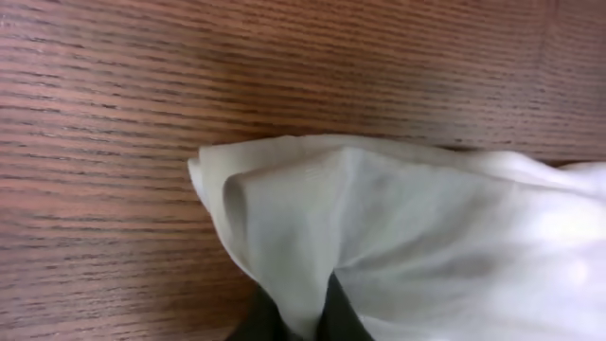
The point at (x=41, y=241) — depth? Answer in a sentence.
It's 77 mm away.
Let me check the distance from the point at (x=565, y=261) to the point at (x=41, y=241). Tell me briefly.
Around 184 mm.
Report the depth value at the point at (x=99, y=211). Answer in a sentence.
I'd estimate 79 mm.
What depth would a depth sensor at the camera report for the point at (x=383, y=174)? Tell me briefly.
Close to 96 mm.
Is the point at (x=102, y=129) in front of the point at (x=427, y=302), as seen from the camera? Write 1 for yes and 0 for no.
1
Estimate, in the real 3D scene, the distance from the point at (x=102, y=129) to the point at (x=427, y=302). Tell me briefly.
Looks like 117 mm.
Can you tell me whether the point at (x=565, y=261) or the point at (x=220, y=53) is closer to the camera? Answer in a sentence.
The nearer one is the point at (x=220, y=53).
